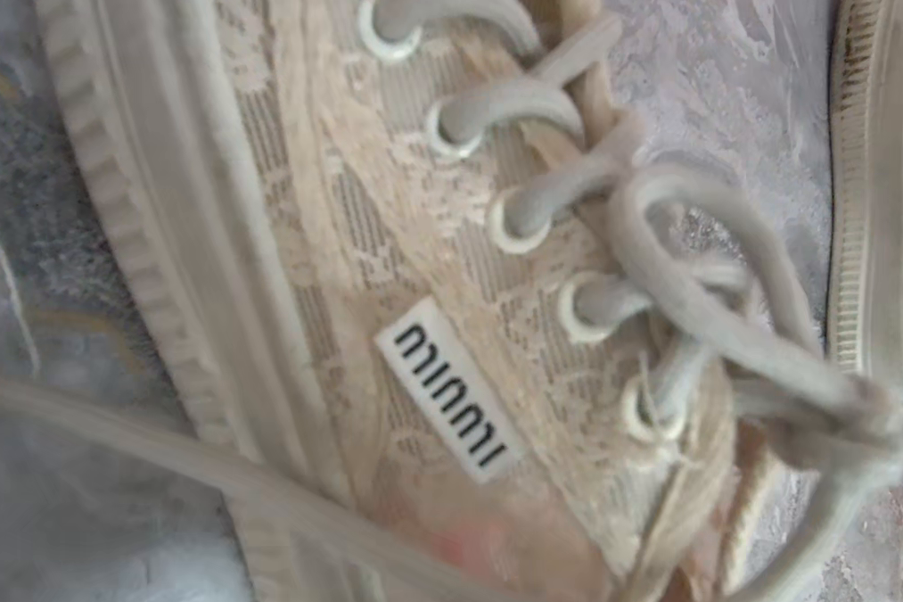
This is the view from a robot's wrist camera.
Measure longest side of the white tag at column 425, row 355. Give it in centimeters. Answer in a sentence.
The overall length of the white tag at column 425, row 355 works out to 2.8 cm.

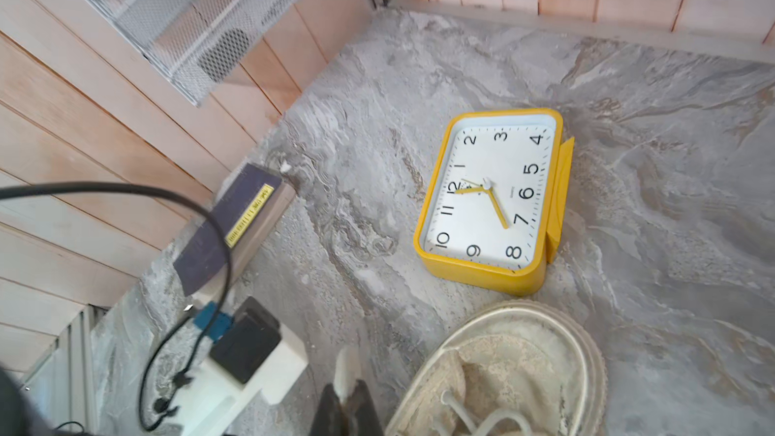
Measure longest side of the yellow clock. Give it in centimeters. Answer in a sentence.
The overall length of the yellow clock works out to 15.1 cm.

